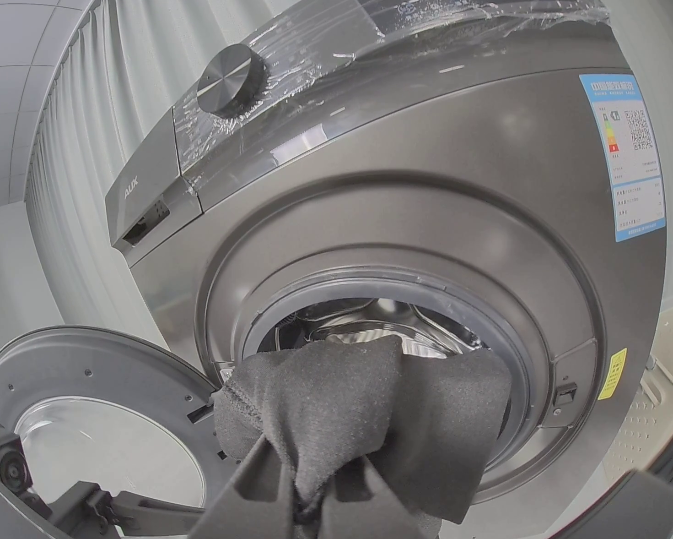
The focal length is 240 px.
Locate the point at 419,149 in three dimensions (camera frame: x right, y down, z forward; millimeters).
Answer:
(52, -73, 137)

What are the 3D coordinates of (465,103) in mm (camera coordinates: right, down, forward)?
(79, -98, 118)

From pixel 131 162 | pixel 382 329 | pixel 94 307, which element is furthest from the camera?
pixel 94 307

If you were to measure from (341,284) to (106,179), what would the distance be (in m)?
1.499

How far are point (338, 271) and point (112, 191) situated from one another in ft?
1.114

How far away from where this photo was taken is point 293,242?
0.627ft

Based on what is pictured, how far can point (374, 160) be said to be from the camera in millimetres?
146

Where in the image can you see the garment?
[375, 400]

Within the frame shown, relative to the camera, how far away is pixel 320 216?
0.577 feet

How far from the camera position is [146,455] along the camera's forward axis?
0.626ft

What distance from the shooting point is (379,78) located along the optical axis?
0.409 ft

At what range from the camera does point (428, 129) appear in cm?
13.0

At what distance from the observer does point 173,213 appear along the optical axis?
207 mm

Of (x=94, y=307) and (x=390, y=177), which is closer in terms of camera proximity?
(x=390, y=177)

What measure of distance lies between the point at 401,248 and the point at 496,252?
65 millimetres

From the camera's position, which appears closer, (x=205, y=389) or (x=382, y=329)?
(x=205, y=389)

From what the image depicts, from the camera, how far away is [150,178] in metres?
0.196
